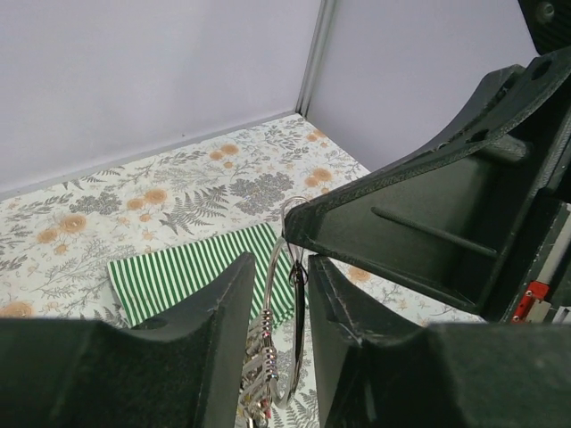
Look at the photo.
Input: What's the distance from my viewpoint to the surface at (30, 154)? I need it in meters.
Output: From the viewpoint of this photo, the surface at (30, 154) is 0.610 meters away.
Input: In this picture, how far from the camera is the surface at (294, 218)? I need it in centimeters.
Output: The depth of the surface at (294, 218) is 13.6 centimeters.
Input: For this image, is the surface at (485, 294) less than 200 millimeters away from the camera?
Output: yes
